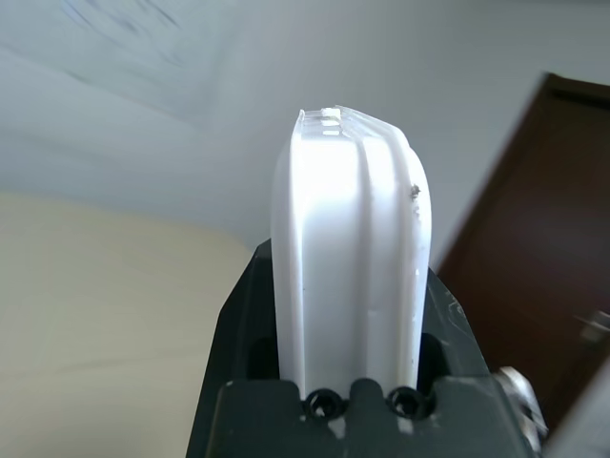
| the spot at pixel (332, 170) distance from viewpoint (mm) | 75 |
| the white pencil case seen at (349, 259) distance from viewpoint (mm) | 73 |
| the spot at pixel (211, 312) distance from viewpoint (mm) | 757 |
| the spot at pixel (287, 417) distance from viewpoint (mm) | 62 |
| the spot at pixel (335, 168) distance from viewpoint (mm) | 75 |
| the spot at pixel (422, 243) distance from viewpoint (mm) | 72 |
